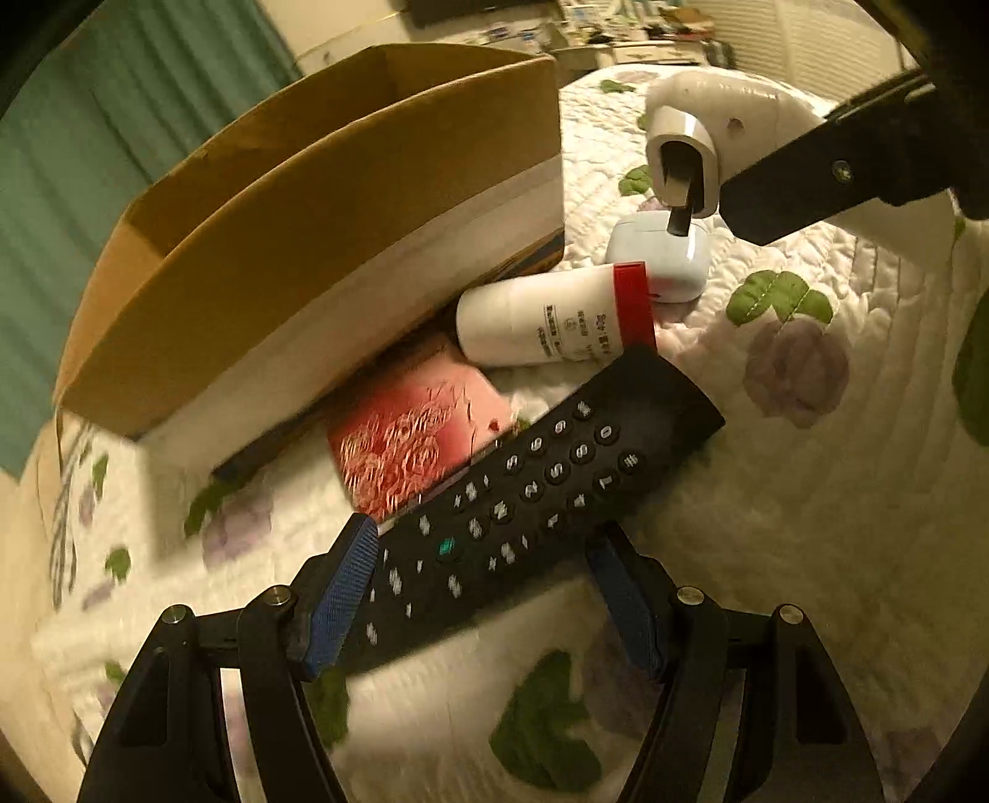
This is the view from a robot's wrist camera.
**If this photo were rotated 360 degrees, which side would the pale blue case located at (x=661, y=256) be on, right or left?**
right

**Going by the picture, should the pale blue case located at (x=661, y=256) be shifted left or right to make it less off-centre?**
left

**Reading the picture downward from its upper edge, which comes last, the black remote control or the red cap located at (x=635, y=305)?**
the black remote control

